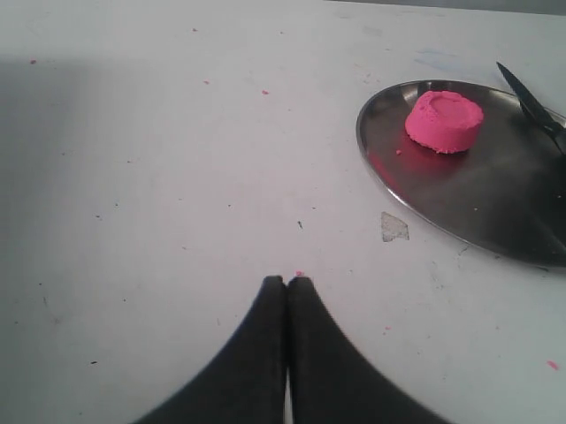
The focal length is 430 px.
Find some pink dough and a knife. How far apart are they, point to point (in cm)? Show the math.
Pink dough: pixel (443, 123), depth: about 39.5 cm
Knife: pixel (533, 109), depth: about 47.7 cm
Difference across the image: about 13.0 cm
Depth difference = 47.7 - 39.5 = 8.2 cm
Total distance = sqrt(difference across the image^2 + depth difference^2) = sqrt(13.0^2 + 8.2^2) = 15.4 cm
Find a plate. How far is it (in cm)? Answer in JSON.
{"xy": [496, 194], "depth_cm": 37.8}
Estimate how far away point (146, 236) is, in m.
0.296
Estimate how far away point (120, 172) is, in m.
0.339
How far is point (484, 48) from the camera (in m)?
0.628
